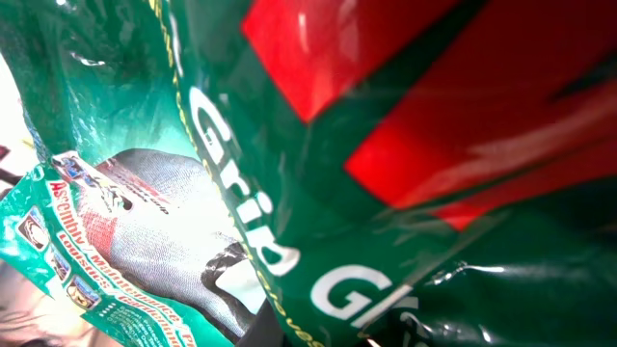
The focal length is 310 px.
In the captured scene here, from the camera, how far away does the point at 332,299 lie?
59 mm

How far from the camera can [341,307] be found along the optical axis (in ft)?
0.194

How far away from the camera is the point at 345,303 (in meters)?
0.059

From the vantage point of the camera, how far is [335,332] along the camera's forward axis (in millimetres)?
59
